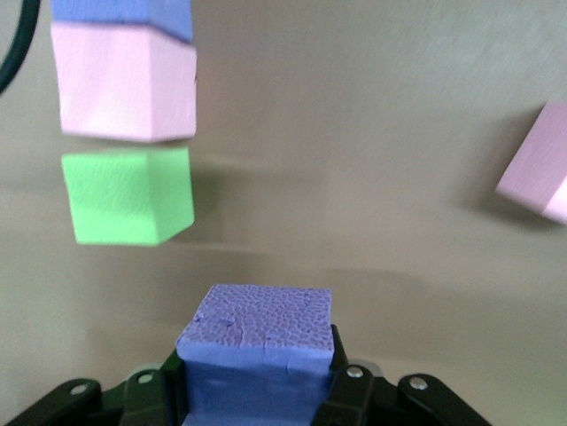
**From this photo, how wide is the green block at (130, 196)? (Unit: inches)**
About 3.2in

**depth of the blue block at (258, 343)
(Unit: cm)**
About 13.0cm

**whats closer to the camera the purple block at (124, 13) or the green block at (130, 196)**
The purple block

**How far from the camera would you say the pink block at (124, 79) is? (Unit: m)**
About 0.192m

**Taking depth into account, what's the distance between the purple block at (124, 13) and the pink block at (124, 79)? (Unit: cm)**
About 3.3cm

